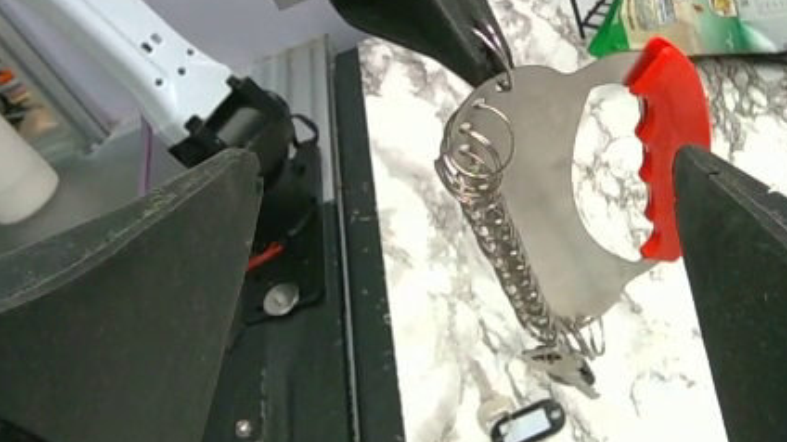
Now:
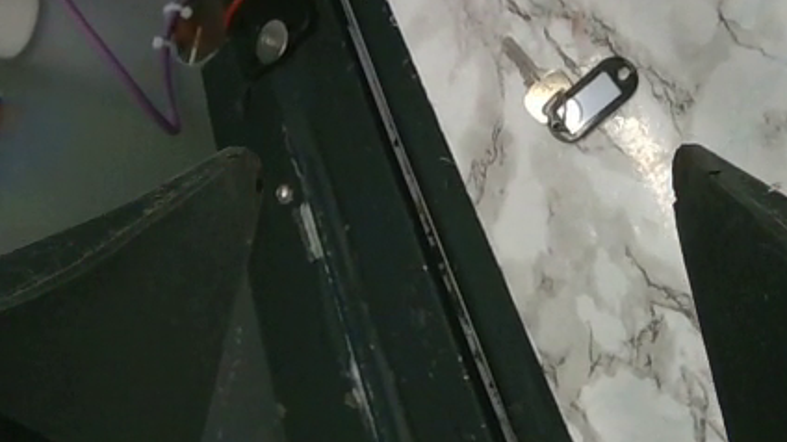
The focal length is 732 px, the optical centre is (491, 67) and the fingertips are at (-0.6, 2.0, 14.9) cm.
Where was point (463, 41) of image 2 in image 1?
[440, 352]
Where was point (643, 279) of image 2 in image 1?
out of view
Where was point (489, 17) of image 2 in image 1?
[465, 341]
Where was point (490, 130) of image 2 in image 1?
[442, 427]
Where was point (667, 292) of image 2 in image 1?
out of view
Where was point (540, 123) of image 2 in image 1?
[484, 433]
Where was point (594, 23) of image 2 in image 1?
[543, 371]
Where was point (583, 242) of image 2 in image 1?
out of view
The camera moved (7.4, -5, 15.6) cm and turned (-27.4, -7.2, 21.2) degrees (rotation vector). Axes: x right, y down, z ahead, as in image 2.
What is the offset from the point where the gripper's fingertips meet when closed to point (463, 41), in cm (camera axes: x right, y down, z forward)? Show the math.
Match in image 1: (440, 352)
Lens distortion: small
With the camera's turn undone = (440, 352) rotated by (27.4, 7.2, -21.2) degrees = (570, -22)
Shift in x = 570 - 463 = 107 px
Pixels from centre = 570 - 491 = 79 px
Depth = (focal length * move right - pixels from centre * move ahead) / shift = (732 * 7.4 - 79 * 15.6) / 107 = (5416.8 - 1232.4) / 107 = 4184.4 / 107 = 39.1 cm
Right of the camera = (x - centre x) * depth / focal length = (463 - 491) * 39.1 / 732 = -1.5 cm
Down from the camera = (y - centre y) * depth / focal length = (41 - 67) * 39.1 / 732 = -1.4 cm
From the fingertips = (right, down, depth) - fingertips = (-1.5, -1.4, 39.1) - (-0.6, 2.0, 14.9) = (-0.9, -3.4, 24.2) cm
Between the fingers? no
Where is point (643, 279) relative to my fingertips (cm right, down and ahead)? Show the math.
Match in image 1: out of view, so can't triangulate
Depth ≈ 29.9 cm
Right of the camera = (x - centre x) * depth / focal length = (643 - 491) * 29.9 / 732 = 6.2 cm
Down from the camera = (y - centre y) * depth / focal length = (279 - 67) * 29.9 / 732 = 8.7 cm
From the fingertips = (right, down, depth) - fingertips = (6.2, 8.7, 29.9) - (-0.6, 2.0, 14.9) = (6.8, 6.7, 15.0) cm
Between the fingers? no
